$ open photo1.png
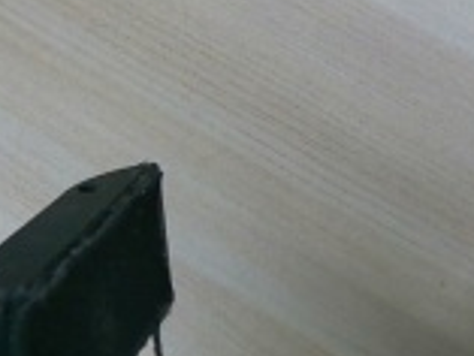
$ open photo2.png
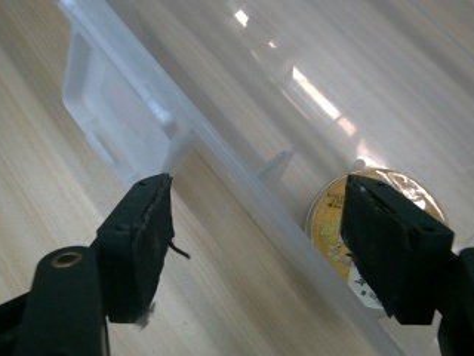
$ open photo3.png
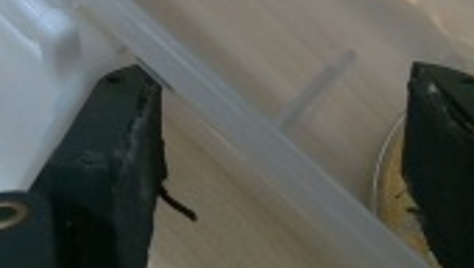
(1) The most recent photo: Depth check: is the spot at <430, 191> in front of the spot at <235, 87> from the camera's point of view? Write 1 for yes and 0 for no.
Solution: 1
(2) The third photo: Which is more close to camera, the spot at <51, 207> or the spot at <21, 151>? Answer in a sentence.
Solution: Of the spot at <21, 151> and the spot at <51, 207>, the one nearer the lens is the spot at <51, 207>.
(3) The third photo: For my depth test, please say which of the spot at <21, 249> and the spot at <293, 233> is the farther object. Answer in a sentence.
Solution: Of the spot at <21, 249> and the spot at <293, 233>, the more distant from the viewpoint is the spot at <293, 233>.
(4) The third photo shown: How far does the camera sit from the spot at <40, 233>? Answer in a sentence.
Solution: The camera sees the spot at <40, 233> at a depth of 6.6 cm.
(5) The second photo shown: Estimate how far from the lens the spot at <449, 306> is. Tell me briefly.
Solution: The spot at <449, 306> sits 7.0 cm from the camera.
